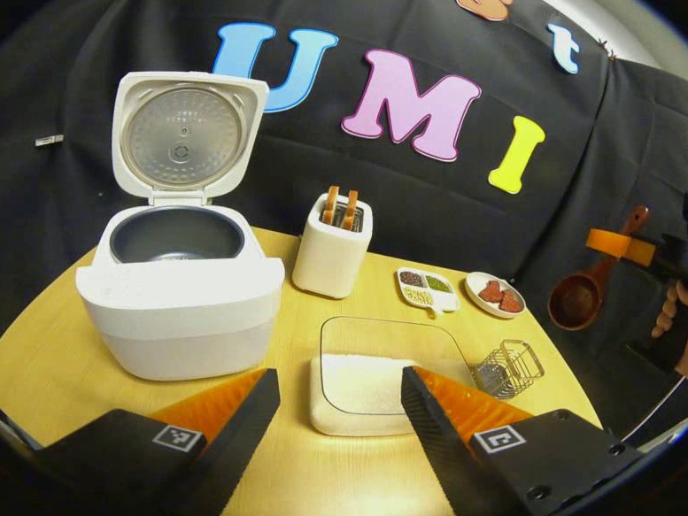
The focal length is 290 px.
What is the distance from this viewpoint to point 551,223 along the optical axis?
923mm

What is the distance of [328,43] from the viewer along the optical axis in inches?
21.19

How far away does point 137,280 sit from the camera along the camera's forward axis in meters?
0.218

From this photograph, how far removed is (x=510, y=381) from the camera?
41.2cm

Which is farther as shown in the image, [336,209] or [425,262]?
[425,262]

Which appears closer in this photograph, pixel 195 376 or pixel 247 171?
pixel 195 376

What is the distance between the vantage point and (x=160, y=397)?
0.276 metres

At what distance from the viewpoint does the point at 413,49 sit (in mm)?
553

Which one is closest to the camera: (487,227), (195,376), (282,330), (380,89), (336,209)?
(195,376)

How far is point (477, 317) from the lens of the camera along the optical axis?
658mm

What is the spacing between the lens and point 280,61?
55.7 cm

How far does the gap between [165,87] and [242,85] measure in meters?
0.122

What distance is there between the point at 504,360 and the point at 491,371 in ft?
0.106

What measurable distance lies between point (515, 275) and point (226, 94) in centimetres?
124.9

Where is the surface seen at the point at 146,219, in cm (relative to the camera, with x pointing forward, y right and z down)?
(37.8, -32.3, -6.7)

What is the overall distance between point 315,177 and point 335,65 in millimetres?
363

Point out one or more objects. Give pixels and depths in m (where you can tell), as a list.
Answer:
- cooker (181, 292): 0.231 m
- table (61, 354)
- white dish (358, 394): 0.371 m
- white plate (493, 294): 0.747 m

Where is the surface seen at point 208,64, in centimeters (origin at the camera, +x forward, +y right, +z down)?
(52.4, -36.4, -59.0)
